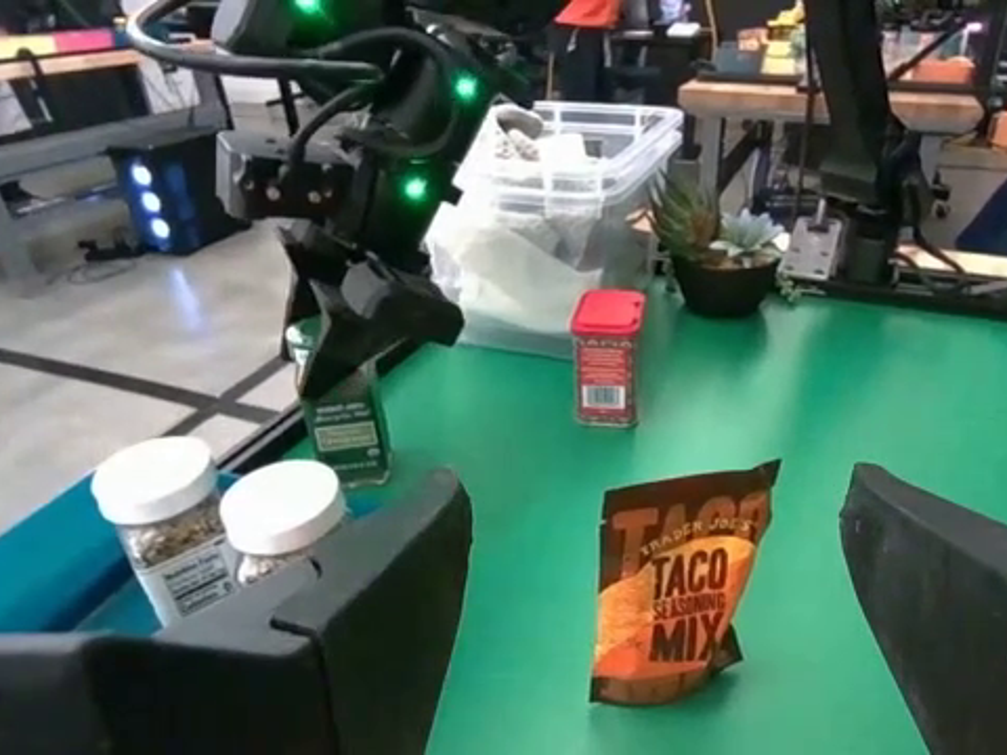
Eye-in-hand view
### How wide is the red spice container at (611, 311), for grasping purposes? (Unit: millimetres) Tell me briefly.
Edge to edge, the red spice container at (611, 311) spans 42 mm.

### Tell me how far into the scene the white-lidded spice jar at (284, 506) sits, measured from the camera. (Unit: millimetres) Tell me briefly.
The z-distance from the camera to the white-lidded spice jar at (284, 506) is 276 mm.

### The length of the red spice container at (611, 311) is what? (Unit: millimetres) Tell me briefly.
Tip to tip, the red spice container at (611, 311) measures about 101 mm.

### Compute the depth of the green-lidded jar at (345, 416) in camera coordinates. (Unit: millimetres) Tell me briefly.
Along the camera's viewing axis, the green-lidded jar at (345, 416) is 418 mm out.

